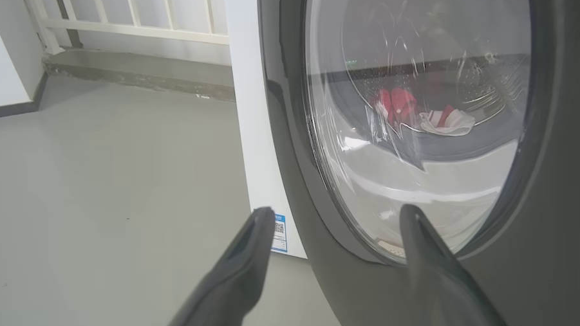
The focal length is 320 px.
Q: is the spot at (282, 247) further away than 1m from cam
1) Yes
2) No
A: 2
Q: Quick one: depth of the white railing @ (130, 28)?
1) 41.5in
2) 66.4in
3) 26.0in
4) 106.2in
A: 2
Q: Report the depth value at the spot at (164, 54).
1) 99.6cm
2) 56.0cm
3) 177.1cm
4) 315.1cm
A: 3
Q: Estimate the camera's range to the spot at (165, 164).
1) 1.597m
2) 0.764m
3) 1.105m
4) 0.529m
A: 3
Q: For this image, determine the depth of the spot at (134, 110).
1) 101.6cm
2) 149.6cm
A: 2
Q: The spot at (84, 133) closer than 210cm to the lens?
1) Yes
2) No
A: 1
